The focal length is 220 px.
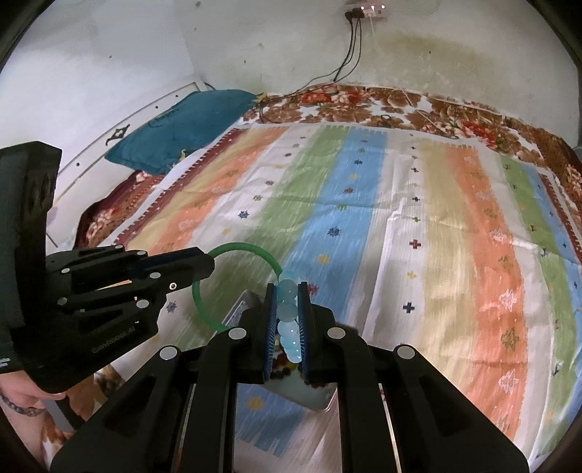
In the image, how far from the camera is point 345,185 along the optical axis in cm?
45.7

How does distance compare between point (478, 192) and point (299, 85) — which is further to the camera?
point (299, 85)

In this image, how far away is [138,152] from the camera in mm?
702

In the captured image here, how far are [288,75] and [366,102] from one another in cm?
39.9

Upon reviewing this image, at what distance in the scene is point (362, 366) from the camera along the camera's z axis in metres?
0.059

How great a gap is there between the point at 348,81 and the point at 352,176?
62.9 cm

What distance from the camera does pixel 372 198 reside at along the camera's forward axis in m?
0.412

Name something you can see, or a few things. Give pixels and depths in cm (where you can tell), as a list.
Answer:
- metal tray (317, 397): 20.9 cm
- pale blue bead bracelet (287, 313)

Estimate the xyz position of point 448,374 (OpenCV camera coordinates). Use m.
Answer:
(0.192, 0.166, 0.182)

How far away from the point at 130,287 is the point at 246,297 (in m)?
0.170

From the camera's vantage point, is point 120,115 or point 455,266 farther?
point 120,115

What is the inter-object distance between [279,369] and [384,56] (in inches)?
41.27

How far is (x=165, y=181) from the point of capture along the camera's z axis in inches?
25.04

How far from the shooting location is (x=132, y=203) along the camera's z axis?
1.932ft

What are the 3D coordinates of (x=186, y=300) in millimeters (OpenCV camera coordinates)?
(-166, 100, 320)

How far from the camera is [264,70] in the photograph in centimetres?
87.1

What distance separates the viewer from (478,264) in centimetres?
26.7

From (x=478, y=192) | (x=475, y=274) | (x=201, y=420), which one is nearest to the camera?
(x=201, y=420)
